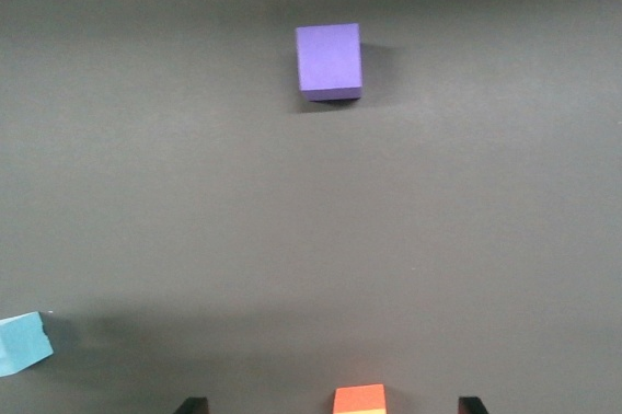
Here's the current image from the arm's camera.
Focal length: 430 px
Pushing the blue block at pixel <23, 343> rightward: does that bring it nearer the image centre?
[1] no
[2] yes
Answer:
2
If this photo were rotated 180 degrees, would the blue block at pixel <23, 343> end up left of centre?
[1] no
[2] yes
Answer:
1
